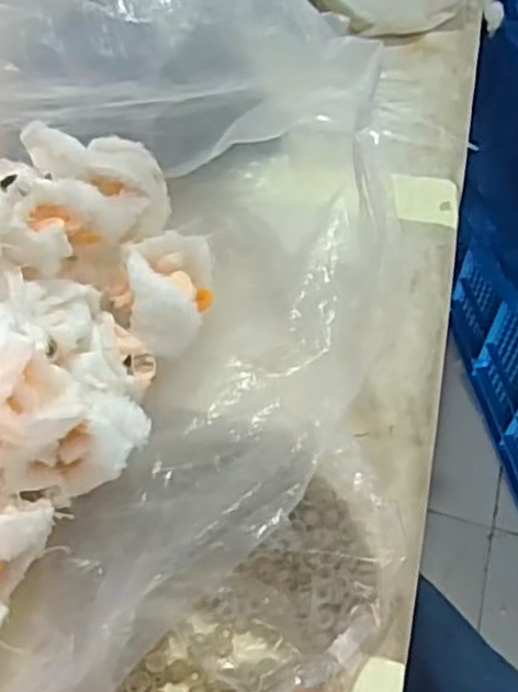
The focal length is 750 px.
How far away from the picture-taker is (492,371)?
116.4cm

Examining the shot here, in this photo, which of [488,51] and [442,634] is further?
[488,51]

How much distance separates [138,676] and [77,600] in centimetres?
4.2

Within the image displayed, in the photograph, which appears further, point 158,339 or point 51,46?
point 51,46

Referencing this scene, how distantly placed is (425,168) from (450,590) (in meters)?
0.687

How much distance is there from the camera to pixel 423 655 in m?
0.483

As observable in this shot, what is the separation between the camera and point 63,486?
341 mm

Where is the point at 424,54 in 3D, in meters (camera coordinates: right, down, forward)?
(0.127, -0.222, 0.589)

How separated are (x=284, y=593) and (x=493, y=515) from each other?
2.832 feet

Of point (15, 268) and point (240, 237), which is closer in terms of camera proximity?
point (15, 268)

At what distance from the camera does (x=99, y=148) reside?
0.407m

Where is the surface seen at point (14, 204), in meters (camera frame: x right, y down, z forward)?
(-0.108, -0.062, 0.347)

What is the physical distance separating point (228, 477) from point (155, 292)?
4.19 inches

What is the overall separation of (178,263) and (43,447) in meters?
0.129

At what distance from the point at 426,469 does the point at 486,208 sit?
2.433 ft

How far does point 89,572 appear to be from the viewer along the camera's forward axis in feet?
1.059

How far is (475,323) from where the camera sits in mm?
1195

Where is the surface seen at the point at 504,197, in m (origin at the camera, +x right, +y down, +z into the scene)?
(0.330, -0.198, 1.007)

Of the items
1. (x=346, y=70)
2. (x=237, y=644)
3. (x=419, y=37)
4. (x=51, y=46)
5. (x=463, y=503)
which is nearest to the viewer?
(x=237, y=644)

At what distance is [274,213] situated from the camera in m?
0.502

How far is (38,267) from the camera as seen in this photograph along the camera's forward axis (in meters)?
0.358

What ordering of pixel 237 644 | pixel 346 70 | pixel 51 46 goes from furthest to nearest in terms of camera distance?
pixel 51 46 > pixel 346 70 > pixel 237 644

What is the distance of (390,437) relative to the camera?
39.2 centimetres
